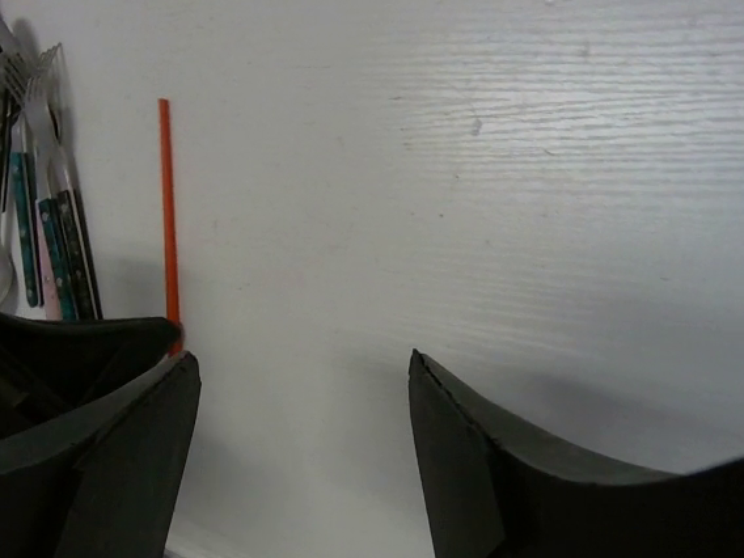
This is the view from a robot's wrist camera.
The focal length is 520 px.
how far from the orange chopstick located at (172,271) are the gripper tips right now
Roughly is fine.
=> About 8 in
